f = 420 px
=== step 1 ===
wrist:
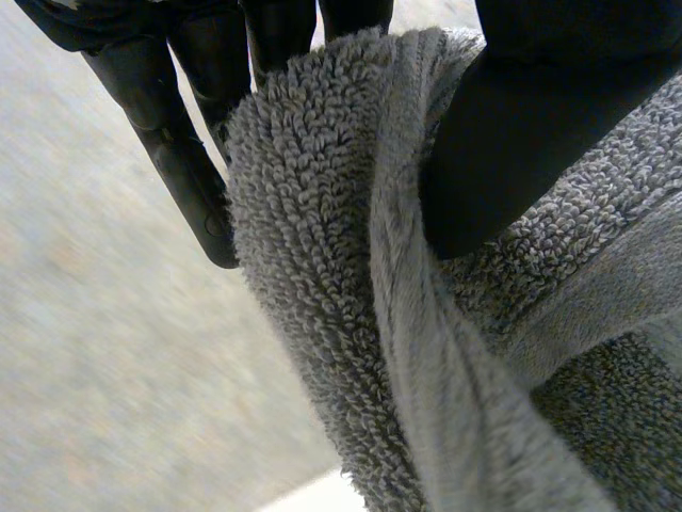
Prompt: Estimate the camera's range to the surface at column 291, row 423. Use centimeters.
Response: Approximately 58.4 centimetres.

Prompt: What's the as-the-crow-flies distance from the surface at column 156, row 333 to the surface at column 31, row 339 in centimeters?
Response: 14.0 centimetres or so.

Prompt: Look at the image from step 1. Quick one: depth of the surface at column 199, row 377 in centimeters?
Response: Estimated at 55.2 centimetres.

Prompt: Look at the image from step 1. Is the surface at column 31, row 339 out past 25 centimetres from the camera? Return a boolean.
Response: True

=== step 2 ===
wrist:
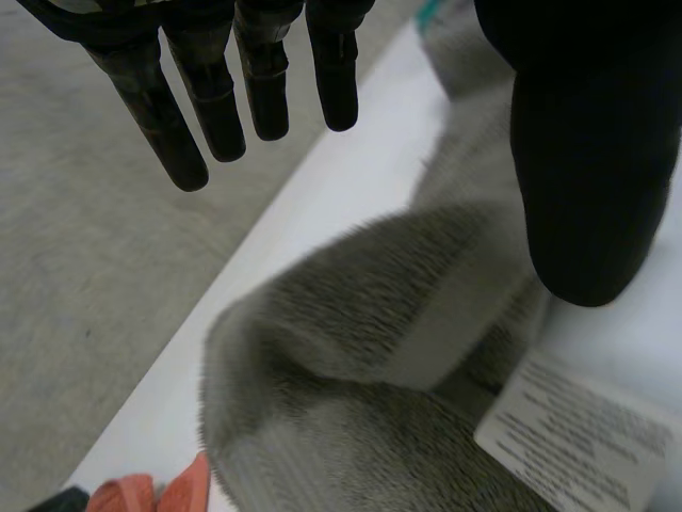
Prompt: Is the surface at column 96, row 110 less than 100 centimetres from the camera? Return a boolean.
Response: True

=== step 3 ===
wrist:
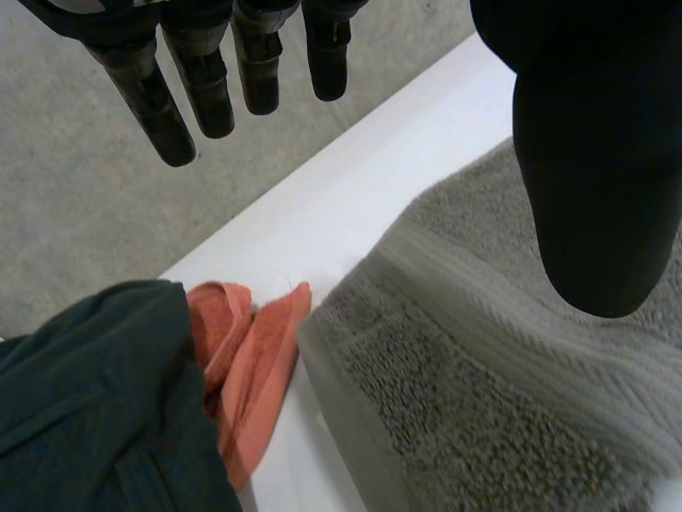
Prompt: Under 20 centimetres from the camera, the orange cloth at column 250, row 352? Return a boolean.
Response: False

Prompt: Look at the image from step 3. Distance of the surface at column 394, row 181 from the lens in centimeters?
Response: Around 40.8 centimetres.

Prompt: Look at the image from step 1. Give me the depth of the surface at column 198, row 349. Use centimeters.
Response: About 55.6 centimetres.

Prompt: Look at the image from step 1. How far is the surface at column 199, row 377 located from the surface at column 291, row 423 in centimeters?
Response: It comes to 14.3 centimetres.

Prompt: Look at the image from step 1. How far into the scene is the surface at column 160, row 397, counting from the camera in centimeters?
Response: 53.5 centimetres from the camera.

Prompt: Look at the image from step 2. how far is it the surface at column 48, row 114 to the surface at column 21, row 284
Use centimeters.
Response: I'd say 23.1 centimetres.

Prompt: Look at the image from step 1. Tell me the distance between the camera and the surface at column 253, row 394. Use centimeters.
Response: 57.2 centimetres.

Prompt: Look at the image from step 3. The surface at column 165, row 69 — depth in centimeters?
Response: About 54.1 centimetres.

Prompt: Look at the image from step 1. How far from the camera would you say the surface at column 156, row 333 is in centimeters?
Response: About 54.2 centimetres from the camera.

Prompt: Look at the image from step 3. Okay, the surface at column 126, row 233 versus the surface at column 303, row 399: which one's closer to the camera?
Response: The closer one is the surface at column 303, row 399.

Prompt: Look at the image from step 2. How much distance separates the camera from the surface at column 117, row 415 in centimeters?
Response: I'd estimate 58.9 centimetres.

